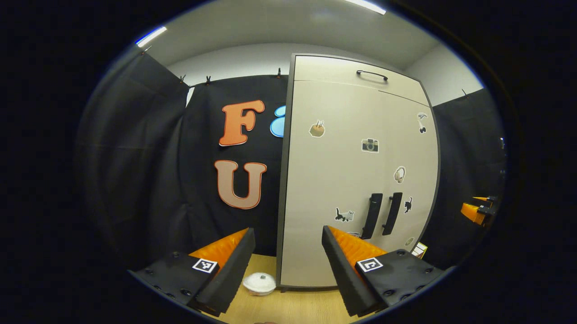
The pale shoe cabinet at [356, 180] is at a depth of 34 cm.
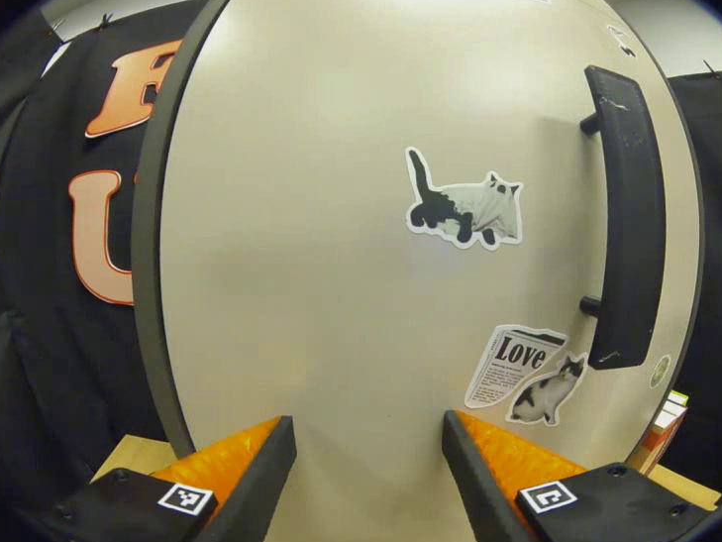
The cat sticker at [466, 207] is at a depth of 14 cm.
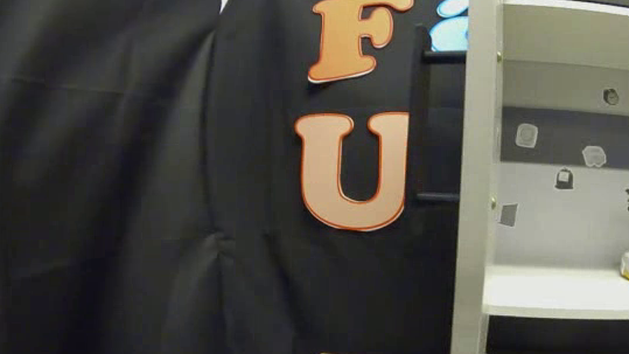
The spot at [121, 193] is at a depth of 81 cm.
